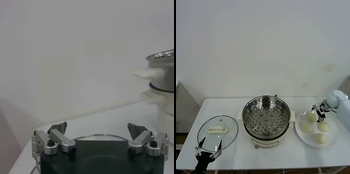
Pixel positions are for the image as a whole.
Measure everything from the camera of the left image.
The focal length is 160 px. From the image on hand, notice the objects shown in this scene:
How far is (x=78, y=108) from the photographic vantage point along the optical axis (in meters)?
0.727

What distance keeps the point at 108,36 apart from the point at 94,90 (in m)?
0.241

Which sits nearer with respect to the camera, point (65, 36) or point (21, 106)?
point (65, 36)

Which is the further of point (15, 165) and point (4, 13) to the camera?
point (4, 13)

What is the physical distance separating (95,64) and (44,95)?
0.884 ft

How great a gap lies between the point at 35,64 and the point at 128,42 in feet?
1.351

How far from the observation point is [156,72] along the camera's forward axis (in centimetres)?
33.3

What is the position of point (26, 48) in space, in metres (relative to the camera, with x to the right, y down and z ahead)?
(-0.254, -0.165, 0.664)

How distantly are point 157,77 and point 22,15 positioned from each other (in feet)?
1.898

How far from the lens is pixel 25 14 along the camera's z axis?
63.5cm

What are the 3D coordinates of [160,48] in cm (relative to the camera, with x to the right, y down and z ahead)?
(32.4, -16.9, 67.7)

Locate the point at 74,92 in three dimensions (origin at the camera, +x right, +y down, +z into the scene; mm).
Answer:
(-54, 25, 710)

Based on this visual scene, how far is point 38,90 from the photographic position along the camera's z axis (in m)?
0.707

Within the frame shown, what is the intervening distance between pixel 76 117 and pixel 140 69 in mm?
363

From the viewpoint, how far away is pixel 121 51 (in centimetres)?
67.5

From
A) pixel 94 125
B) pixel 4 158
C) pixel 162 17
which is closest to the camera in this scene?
pixel 94 125

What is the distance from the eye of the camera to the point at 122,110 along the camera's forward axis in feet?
2.165

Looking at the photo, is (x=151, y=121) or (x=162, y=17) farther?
(x=162, y=17)

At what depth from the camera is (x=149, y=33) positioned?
2.171 feet

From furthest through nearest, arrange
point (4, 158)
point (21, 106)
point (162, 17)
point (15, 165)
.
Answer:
1. point (4, 158)
2. point (21, 106)
3. point (162, 17)
4. point (15, 165)

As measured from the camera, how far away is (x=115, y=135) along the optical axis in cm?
49.4

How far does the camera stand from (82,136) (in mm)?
540

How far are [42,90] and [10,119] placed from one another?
0.215 metres
